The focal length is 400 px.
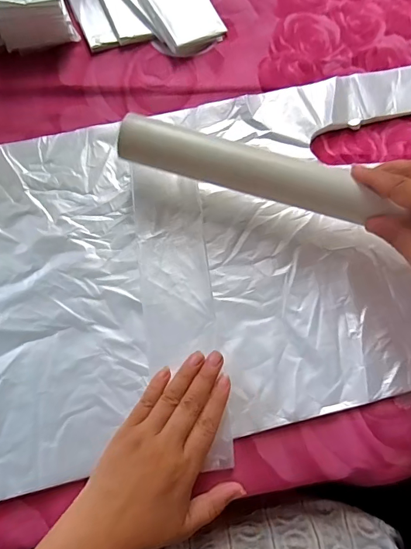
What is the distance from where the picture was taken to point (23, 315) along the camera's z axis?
0.347 metres

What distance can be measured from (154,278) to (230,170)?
11.4cm

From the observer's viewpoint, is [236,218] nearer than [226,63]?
Yes

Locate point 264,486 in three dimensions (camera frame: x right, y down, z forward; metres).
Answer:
(0.048, 0.172, 0.332)

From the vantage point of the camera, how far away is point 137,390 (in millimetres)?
338

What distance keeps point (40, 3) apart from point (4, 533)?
454 millimetres

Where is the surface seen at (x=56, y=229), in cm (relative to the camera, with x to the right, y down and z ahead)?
(-13.4, -4.0, 36.3)

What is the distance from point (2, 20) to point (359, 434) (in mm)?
491

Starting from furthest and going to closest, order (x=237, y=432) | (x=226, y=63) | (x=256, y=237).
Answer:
(x=226, y=63) > (x=256, y=237) > (x=237, y=432)

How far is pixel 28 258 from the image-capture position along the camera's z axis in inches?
14.09

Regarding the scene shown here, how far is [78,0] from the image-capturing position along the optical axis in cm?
42.1

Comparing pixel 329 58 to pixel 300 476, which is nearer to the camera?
pixel 300 476

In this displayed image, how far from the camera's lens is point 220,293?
0.359 metres

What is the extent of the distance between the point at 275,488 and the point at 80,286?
9.25 inches

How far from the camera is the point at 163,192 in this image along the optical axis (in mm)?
375

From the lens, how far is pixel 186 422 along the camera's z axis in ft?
0.985

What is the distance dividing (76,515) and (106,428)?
0.219 ft

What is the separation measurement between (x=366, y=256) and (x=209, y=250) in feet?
0.469

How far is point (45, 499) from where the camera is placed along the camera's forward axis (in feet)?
1.053

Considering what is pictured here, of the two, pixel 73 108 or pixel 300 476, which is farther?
pixel 73 108

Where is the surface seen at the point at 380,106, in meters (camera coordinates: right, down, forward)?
(0.175, -0.168, 0.403)

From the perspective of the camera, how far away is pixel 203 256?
0.366 meters

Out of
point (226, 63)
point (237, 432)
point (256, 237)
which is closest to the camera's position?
point (237, 432)
